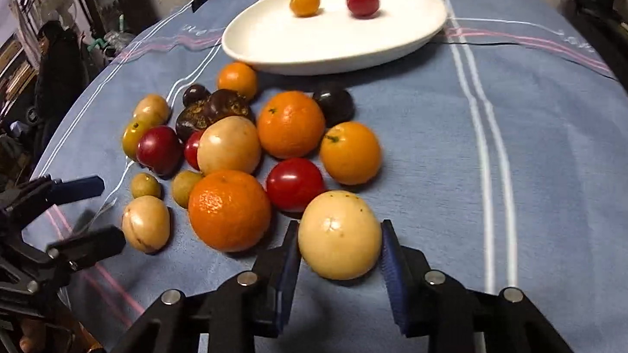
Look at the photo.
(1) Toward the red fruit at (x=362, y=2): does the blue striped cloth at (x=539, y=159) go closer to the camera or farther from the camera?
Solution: Farther.
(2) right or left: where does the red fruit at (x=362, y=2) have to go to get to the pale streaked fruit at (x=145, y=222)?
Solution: Left.
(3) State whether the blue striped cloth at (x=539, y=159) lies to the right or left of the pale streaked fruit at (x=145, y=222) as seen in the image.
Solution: Right.
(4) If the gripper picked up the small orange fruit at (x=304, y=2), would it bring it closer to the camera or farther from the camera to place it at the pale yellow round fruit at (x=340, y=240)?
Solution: Closer.
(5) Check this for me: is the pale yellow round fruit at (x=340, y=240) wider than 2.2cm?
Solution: Yes.
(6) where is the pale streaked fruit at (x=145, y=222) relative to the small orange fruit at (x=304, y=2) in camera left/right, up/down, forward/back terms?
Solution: Left 7.6cm, down 24.1cm and back 16.3cm.
